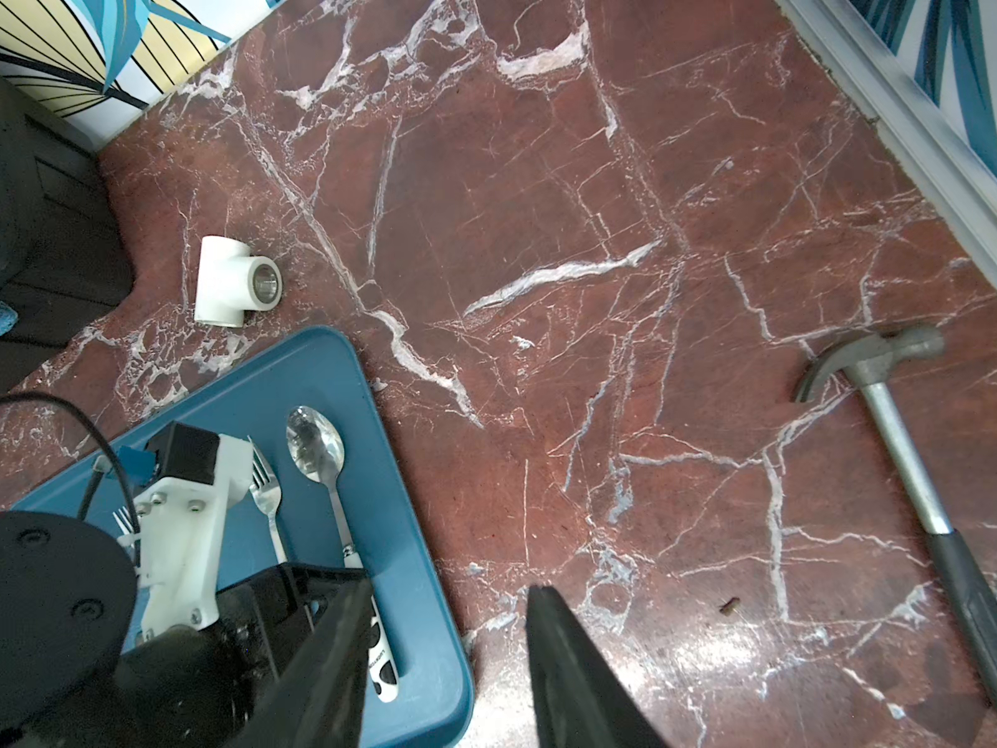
1. What's the approach distance from the fingertips to the hammer in centimetres? Roughly is fine. Spell it out.
Ten centimetres
2. By how much, and which way, is the hammer off to the side of the gripper in centimetres? Roughly is fine. Spell it out.
Twenty-three centimetres right
3. The gripper needs to line up with the white tee fitting; what side-to-side move does that take in centimetres? Roughly is fine. Spell it out.
Sixteen centimetres left
4. What is the projected distance from the fingertips to the white tee fitting along the approach direction in centimetres? Roughly is fine. Spell it out.
Twenty-four centimetres
